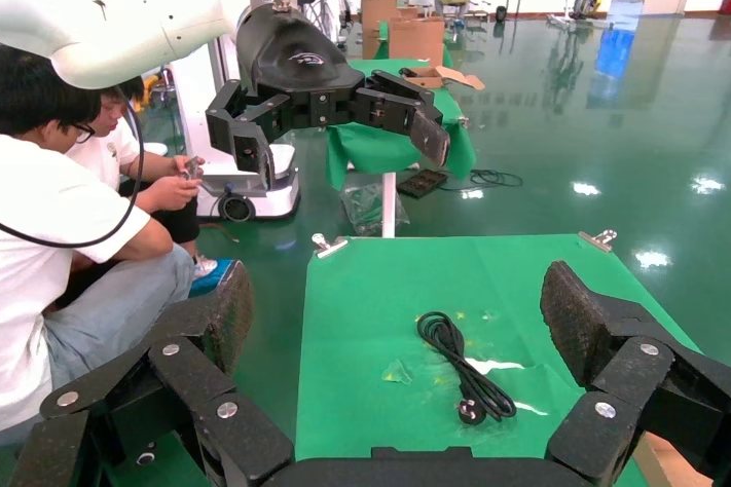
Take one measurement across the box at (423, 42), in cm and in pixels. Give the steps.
Actual size: about 29.6 cm
Endpoints: (389, 42), (443, 42)
Size in the image = 443 - 389 = 54 px
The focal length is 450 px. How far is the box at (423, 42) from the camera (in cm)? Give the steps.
Depth = focal length * actual size / size in the image = 450 * 29.6 / 54 = 246.7 cm
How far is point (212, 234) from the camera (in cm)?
247.4
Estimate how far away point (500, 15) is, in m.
5.163
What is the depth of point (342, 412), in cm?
58.9
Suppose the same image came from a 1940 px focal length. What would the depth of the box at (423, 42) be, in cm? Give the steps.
Depth = focal length * actual size / size in the image = 1940 * 29.6 / 54 = 1063.4 cm
